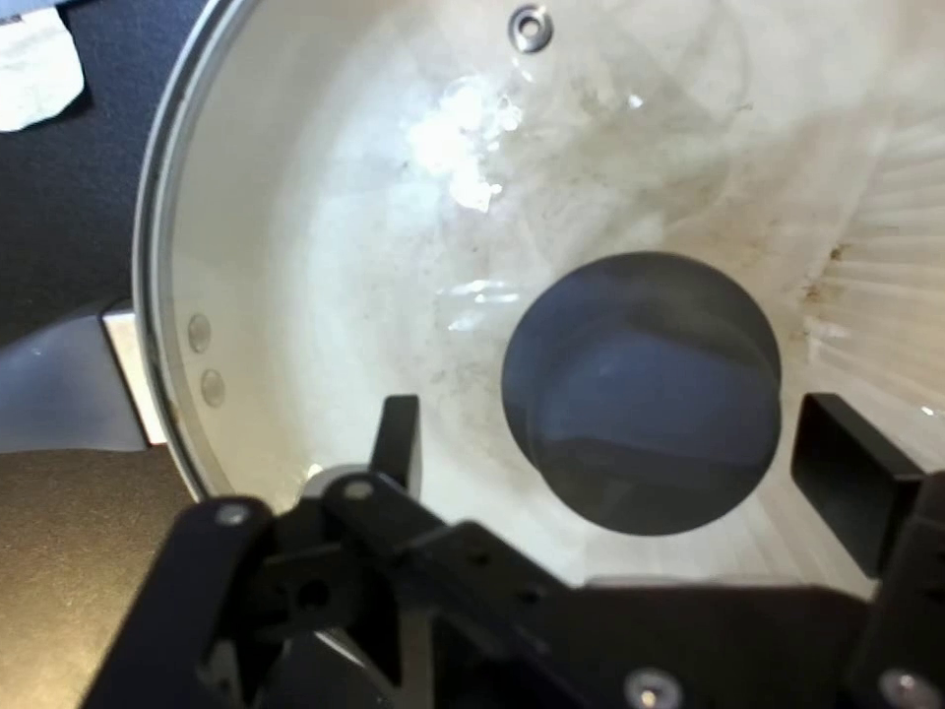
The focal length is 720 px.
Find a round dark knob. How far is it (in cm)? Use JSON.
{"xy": [645, 379], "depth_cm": 14.7}
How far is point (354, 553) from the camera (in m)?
0.107
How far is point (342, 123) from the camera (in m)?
0.245
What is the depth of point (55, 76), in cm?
24.6
